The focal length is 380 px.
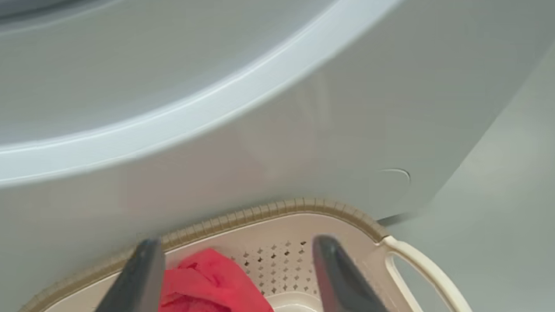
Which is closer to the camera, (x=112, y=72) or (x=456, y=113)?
(x=112, y=72)

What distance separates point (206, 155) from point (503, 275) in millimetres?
363

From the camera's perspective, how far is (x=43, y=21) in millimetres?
149

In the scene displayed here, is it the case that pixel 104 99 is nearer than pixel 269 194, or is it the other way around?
pixel 104 99

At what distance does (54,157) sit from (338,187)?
0.210m

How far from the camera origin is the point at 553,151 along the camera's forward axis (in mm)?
532

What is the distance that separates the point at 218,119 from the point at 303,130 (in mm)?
58

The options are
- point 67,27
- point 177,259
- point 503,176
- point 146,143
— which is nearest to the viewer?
point 67,27

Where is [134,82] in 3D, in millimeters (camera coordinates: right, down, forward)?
(-70, -36, 184)

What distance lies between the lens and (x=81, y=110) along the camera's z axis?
0.600 feet

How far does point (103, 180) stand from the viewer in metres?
0.202

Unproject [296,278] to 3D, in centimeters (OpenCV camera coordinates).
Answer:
(1.9, 11.5, 34.5)

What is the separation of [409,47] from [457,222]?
0.302m

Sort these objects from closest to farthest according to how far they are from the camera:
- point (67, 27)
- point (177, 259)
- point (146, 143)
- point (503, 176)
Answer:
point (67, 27) → point (146, 143) → point (177, 259) → point (503, 176)

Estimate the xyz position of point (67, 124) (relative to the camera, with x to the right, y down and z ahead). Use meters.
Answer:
(-0.106, -0.016, 0.184)

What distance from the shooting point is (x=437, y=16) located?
208 millimetres

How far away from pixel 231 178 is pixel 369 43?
0.112 m

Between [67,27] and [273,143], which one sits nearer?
[67,27]

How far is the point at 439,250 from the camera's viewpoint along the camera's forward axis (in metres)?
0.425

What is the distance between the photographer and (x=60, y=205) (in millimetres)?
203

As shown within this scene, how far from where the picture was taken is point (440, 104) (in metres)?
0.274

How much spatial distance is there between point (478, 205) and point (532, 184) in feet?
0.277

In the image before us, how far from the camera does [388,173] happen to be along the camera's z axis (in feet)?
1.076
